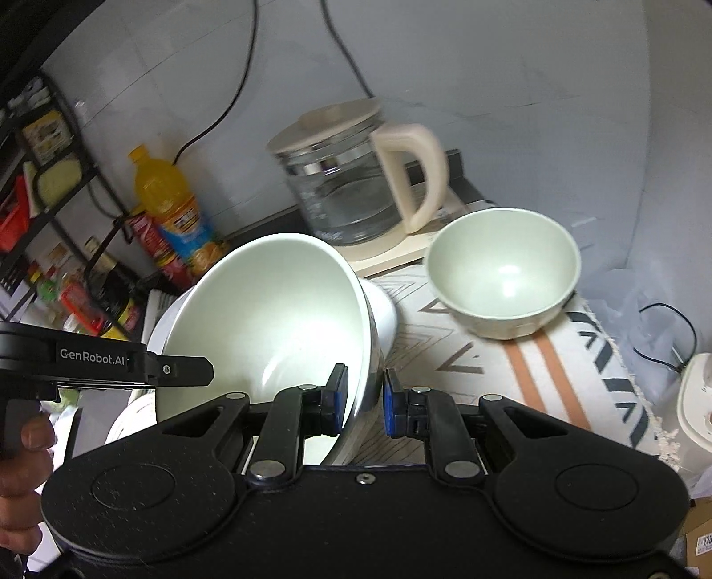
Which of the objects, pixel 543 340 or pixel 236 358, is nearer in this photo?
pixel 236 358

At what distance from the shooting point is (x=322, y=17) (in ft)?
1.17

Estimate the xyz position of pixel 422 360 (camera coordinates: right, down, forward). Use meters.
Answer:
(0.057, 0.067, 0.330)

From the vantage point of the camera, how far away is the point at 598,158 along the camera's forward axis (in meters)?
0.58

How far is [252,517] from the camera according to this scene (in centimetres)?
4.3

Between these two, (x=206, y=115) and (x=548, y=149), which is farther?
(x=548, y=149)

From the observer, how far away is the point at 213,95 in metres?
0.41

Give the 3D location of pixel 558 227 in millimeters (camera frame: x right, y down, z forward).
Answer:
(195, -68, 291)

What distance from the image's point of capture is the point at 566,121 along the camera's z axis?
51.4 centimetres

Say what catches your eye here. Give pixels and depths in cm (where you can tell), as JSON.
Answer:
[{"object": "patterned cloth", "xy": [463, 356], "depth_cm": 31.7}, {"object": "black rack", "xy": [48, 187]}]

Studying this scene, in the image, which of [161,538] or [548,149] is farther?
[548,149]

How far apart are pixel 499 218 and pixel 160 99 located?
1.734 feet

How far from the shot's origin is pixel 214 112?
1.403ft

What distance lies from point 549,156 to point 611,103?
0.721ft

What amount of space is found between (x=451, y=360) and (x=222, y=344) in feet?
0.71

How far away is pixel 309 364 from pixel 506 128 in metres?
0.56

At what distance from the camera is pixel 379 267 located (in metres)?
0.43

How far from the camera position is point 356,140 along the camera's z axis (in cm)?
33.1
